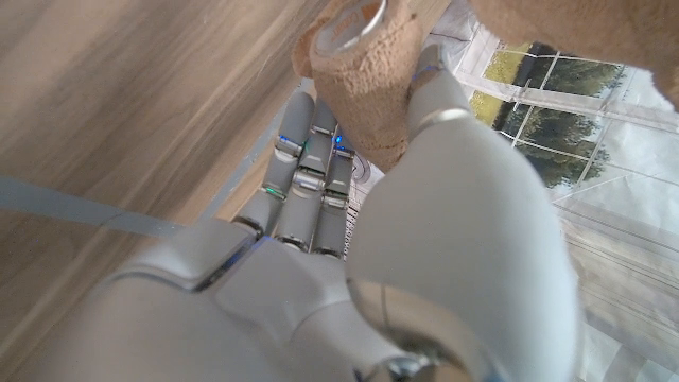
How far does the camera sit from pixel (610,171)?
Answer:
441 mm
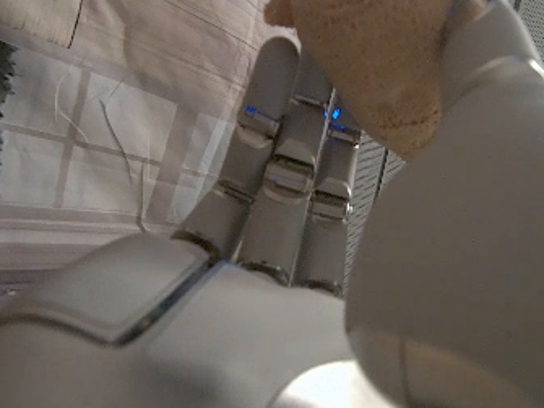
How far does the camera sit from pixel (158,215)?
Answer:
613 mm
